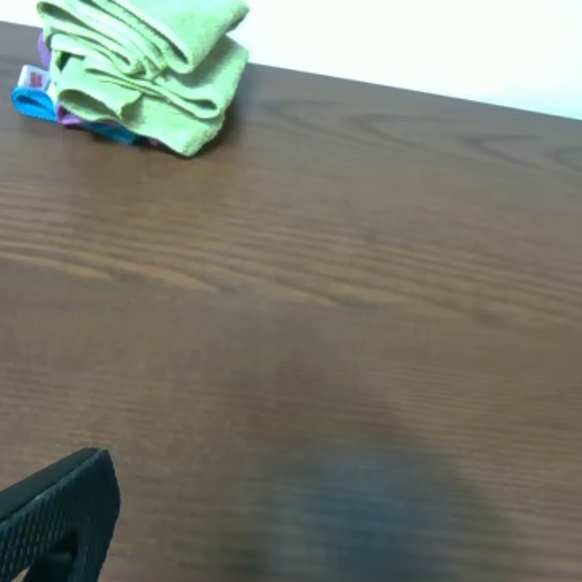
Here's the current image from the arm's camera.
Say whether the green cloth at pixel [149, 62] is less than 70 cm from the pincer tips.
yes
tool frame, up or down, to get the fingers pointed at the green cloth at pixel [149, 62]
up
